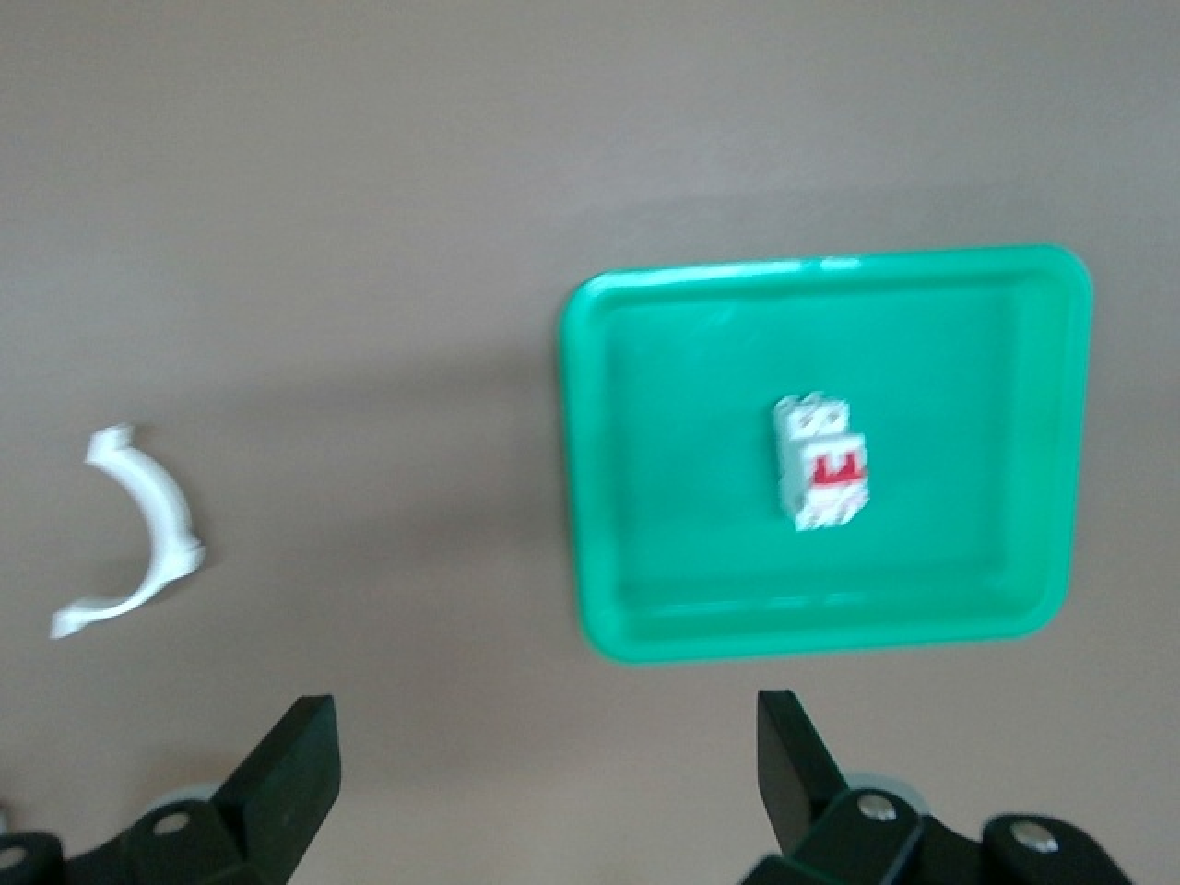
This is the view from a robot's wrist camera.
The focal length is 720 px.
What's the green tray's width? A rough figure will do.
13 in
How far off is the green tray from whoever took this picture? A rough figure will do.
19 in
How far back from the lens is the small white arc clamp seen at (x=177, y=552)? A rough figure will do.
19 in
